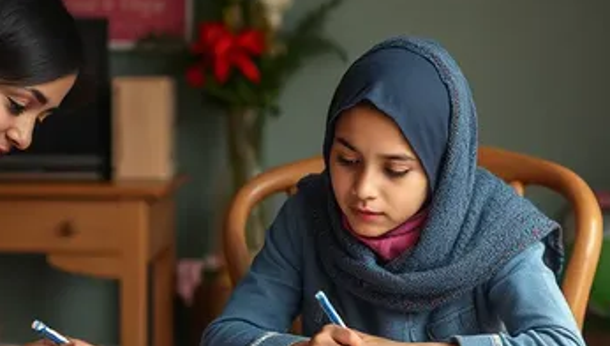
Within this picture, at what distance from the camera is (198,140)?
440cm

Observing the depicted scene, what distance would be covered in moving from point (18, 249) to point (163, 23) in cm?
89

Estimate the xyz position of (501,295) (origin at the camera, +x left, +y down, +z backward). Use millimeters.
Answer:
(-242, 151, -1880)

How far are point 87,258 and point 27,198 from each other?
8.6 inches

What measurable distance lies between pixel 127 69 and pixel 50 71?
2.17 m

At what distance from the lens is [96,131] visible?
397 cm

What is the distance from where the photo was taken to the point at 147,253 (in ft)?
12.6

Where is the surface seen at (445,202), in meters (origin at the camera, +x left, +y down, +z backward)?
(-0.17, 0.04, -1.90)

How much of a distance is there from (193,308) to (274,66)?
0.72 m

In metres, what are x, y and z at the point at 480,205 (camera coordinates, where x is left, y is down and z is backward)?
(-0.22, 0.04, -1.94)

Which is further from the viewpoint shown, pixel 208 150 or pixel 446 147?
pixel 208 150

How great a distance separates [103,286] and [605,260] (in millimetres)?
1498

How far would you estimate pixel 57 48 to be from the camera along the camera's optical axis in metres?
2.26

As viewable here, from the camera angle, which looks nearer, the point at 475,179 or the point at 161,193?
the point at 475,179

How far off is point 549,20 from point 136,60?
3.93 ft

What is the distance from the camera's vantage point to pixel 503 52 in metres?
4.34

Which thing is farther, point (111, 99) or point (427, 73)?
point (111, 99)

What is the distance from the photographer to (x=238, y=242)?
2.26m

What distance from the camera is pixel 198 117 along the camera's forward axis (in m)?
4.40

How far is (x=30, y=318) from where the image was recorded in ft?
14.6

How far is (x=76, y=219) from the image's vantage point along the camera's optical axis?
382 centimetres
